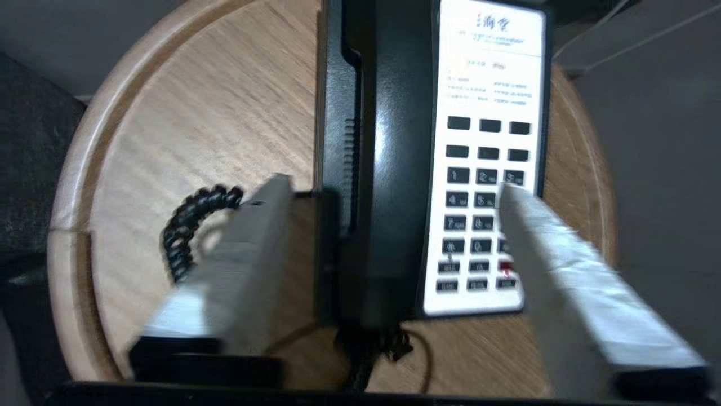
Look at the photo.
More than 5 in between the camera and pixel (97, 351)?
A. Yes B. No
A. Yes
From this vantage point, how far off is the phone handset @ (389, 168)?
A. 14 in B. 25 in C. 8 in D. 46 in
C. 8 in
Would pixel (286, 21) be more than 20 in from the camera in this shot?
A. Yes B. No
B. No
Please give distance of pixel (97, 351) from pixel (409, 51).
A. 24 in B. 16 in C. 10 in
C. 10 in
